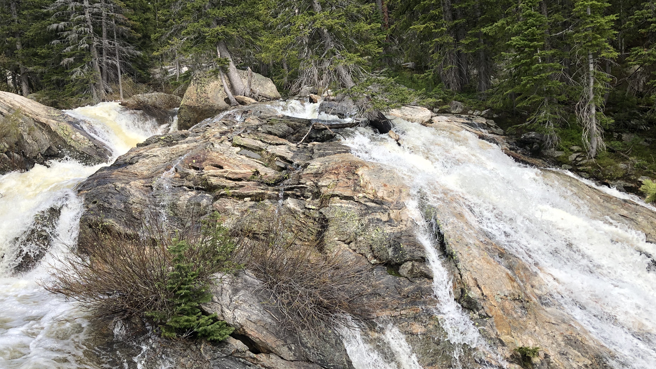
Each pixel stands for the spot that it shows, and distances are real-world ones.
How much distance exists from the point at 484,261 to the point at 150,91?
2453cm

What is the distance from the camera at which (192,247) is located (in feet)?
16.0

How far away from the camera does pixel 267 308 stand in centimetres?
508

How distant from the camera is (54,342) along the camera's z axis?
4.55 m

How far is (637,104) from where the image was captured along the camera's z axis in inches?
536

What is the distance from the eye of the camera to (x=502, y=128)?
49.3ft

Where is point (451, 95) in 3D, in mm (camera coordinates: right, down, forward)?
(6354, -4590, 17956)

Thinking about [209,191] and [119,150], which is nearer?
[209,191]

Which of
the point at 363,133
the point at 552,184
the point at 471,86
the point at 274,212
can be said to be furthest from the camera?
the point at 471,86

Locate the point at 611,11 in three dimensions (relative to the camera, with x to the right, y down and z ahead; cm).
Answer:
(1127, -686, 1411)

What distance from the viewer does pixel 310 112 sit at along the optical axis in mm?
15468

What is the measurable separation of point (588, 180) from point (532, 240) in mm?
5450

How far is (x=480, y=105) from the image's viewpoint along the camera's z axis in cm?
1657

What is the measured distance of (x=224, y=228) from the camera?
18.6 ft

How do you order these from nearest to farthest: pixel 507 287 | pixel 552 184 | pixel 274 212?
pixel 507 287
pixel 274 212
pixel 552 184

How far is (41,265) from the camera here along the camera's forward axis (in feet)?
24.4

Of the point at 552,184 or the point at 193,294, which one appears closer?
the point at 193,294

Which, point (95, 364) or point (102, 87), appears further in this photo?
point (102, 87)

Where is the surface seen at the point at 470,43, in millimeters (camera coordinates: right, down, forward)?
(7423, -7349, 18271)

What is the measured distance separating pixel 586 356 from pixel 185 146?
11.0 metres

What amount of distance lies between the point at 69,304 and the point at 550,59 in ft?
54.1

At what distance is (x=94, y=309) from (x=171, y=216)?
11.1 feet

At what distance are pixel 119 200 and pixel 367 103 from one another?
8.58 m
